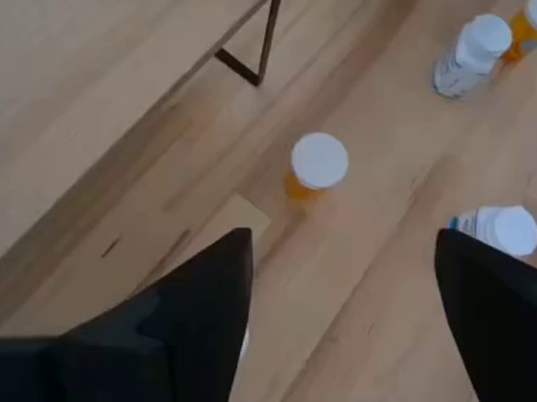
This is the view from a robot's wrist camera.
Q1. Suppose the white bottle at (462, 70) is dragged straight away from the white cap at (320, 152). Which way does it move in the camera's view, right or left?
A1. right

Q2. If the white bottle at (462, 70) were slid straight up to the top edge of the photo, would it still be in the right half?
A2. yes

